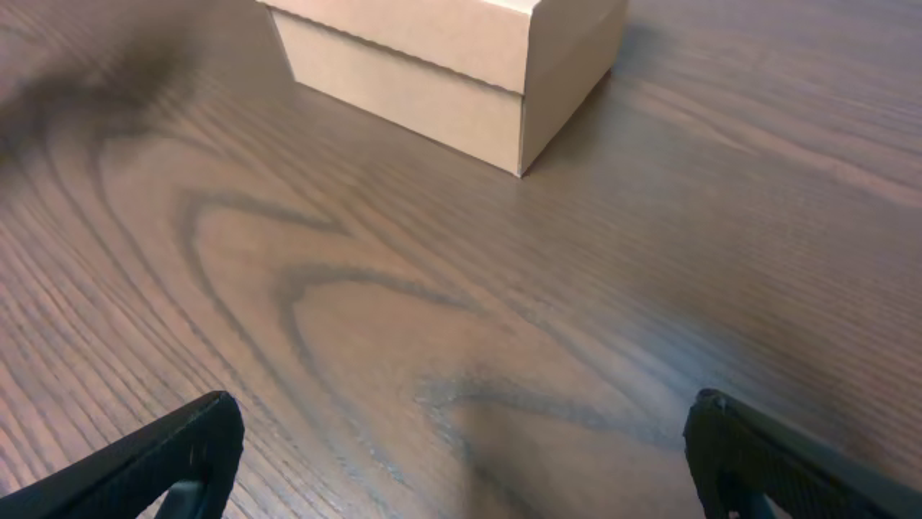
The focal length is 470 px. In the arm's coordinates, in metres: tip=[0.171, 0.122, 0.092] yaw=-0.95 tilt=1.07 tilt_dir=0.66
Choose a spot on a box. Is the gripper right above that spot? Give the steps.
Box: at (448, 58)
Spot straight below the gripper: (477, 510)
Error right in the picture ≈ -0.008 m
Error up in the picture ≈ 0.189 m
Picture right, in the arm's axes = (cos(yaw), sin(yaw)) = (cos(-0.95), sin(-0.95)) = (0.582, -0.813)
Picture up, in the arm's axes = (-sin(yaw), cos(yaw)) = (0.813, 0.582)
Move = error right * picture right + error up * picture up = -0.008 * (0.582, -0.813) + 0.189 * (0.813, 0.582) = (0.149, 0.117) m
New position = tip + move = (0.171, 0.122) + (0.149, 0.117) = (0.320, 0.239) m
Length of the move = sqrt(0.149^2 + 0.117^2) = 0.189 m
Lined up (within 0.02 m)? 0.189 >= 0.02, so no
